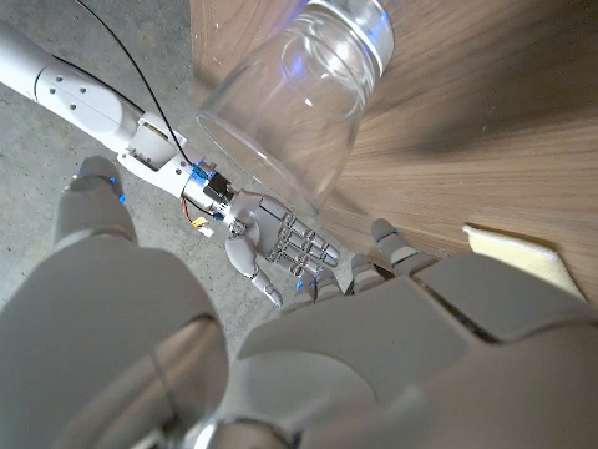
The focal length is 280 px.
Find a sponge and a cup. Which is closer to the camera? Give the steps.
Sponge: pixel (520, 255), depth ≈ 25.5 cm
Cup: pixel (295, 92), depth ≈ 14.5 cm
Comparison: 14.5 < 25.5
Answer: cup
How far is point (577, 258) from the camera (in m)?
0.227
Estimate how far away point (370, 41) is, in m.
0.160
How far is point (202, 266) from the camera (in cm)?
92.6
